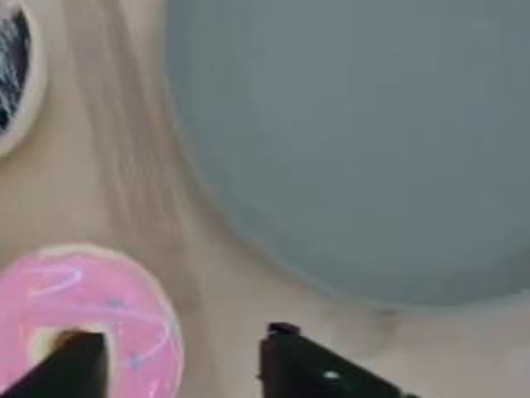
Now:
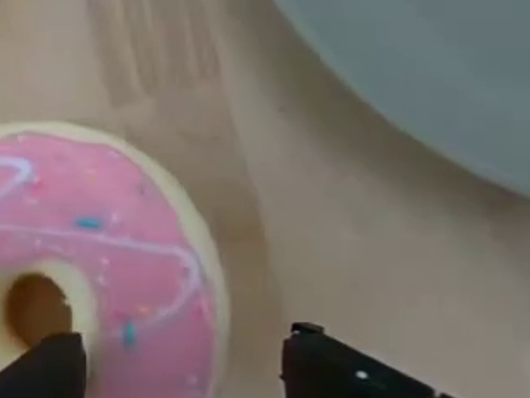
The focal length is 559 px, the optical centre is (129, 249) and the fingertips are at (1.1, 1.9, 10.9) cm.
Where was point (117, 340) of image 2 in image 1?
[126, 366]
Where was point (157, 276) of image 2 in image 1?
[149, 331]
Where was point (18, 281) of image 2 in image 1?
[70, 335]
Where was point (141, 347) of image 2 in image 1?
[140, 370]
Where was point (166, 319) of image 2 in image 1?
[153, 354]
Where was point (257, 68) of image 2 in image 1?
[197, 215]
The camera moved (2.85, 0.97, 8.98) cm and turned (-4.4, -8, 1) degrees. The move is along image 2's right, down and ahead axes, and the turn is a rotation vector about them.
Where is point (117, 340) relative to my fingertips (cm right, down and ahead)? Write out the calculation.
Match in image 1: (126, 366)
Lens distortion: small
Without the rotation = (126, 366) rotated by (4.4, 8, -1) degrees = (206, 322)
Parallax in x = 206 − 117 = 89 px
Pixels from centre = 206 − 129 = 77 px
Depth = (focal length × move right − pixels from centre × move ahead) / parallax = (559 × 2.85 − 77 × 8.98) / 89 = (1593.15 − 691.46) / 89 = 901.69 / 89 = 10.1 cm
Right of the camera = (x − centre x) × depth / focal length = (117 − 129) × 10.1 / 559 = -0.2 cm
Down from the camera = (y − centre y) × depth / focal length = (340 − 249) × 10.1 / 559 = 1.6 cm
Offset = (right, down, depth) − fingertips = (-0.2, 1.6, 10.1) − (1.1, 1.9, 10.9) = (-1.3, -0.3, -0.8) cm
Between the fingers? yes
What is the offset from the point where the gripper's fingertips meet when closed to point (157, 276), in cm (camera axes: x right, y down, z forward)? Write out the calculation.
Match in image 1: (149, 331)
Lens distortion: small
Without the rotation = (149, 331) rotated by (4.4, 8, -1) degrees = (229, 287)
Parallax in x = 229 − 157 = 72 px
Pixels from centre = 229 − 129 = 100 px
Depth = (focal length × move right − pixels from centre × move ahead) / parallax = (559 × 2.85 − 100 × 8.98) / 72 = (1593.15 − 898) / 72 = 695.15 / 72 = 9.7 cm
Right of the camera = (x − centre x) × depth / focal length = (157 − 129) × 9.7 / 559 = 0.5 cm
Down from the camera = (y − centre y) × depth / focal length = (276 − 249) × 9.7 / 559 = 0.5 cm
Offset = (right, down, depth) − fingertips = (0.5, 0.5, 9.7) − (1.1, 1.9, 10.9) = (-0.6, -1.4, -1.2) cm
Between the fingers? maybe
